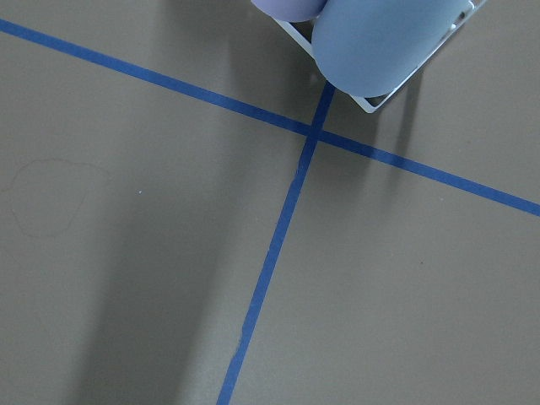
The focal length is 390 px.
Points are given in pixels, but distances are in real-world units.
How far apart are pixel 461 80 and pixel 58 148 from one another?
1.174 ft

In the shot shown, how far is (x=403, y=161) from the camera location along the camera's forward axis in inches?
13.52

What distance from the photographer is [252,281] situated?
1.092ft

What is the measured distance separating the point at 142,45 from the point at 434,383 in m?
0.387

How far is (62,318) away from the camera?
32.4 centimetres

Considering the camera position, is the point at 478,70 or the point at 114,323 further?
the point at 478,70

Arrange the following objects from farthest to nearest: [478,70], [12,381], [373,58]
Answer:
[478,70] → [12,381] → [373,58]

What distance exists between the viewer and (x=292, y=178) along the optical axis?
0.338 m

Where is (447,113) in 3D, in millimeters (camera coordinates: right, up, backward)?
(158, 78, -347)

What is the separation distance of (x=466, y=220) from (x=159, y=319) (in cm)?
28.0

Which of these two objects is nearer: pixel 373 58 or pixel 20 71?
pixel 373 58

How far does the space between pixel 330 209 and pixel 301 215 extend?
0.084 feet

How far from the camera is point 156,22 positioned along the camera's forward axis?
1.108 ft

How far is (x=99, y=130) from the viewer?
33.2cm

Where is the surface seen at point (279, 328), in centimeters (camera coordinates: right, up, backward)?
(0.8, -10.9, -33.2)

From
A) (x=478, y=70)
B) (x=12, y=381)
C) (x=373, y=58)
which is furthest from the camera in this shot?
(x=478, y=70)

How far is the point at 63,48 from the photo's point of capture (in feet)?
1.092

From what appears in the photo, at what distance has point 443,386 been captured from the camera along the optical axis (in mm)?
337

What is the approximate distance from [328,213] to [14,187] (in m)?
0.267

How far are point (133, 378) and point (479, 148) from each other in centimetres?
35.9

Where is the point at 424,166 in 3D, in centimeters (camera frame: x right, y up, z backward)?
(13.7, 3.0, -34.4)

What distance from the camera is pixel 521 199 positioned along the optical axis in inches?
13.66
